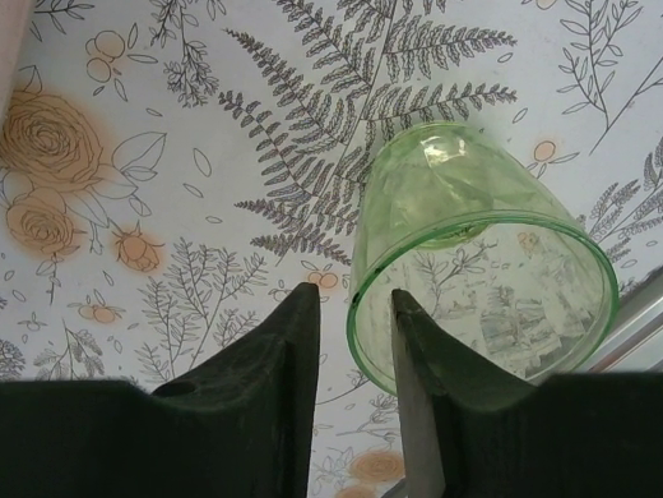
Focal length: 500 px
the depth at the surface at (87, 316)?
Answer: ~24.3 centimetres
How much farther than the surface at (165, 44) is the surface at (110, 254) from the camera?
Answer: ~5.4 centimetres
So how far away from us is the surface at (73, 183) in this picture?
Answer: ~19.9 centimetres
